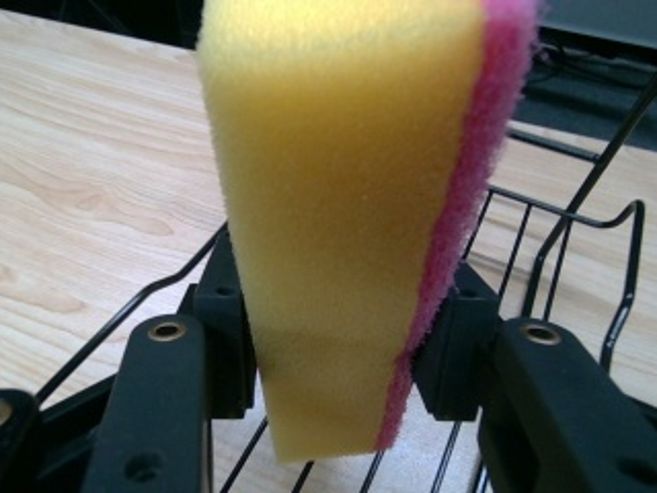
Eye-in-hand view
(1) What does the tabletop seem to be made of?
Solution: Light wood or wood-look laminate
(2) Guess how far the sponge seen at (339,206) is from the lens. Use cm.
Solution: 4.6 cm
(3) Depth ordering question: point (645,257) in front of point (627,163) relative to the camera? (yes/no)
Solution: Yes
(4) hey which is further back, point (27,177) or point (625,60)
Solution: Point (625,60)
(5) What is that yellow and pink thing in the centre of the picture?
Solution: It is a sponge with a pink layer on one side.
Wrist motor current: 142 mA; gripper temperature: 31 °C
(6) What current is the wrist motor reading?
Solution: The wrist motor current is 142 mA.
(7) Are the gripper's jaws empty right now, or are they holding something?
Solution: The jaws are closed on something and holding it.
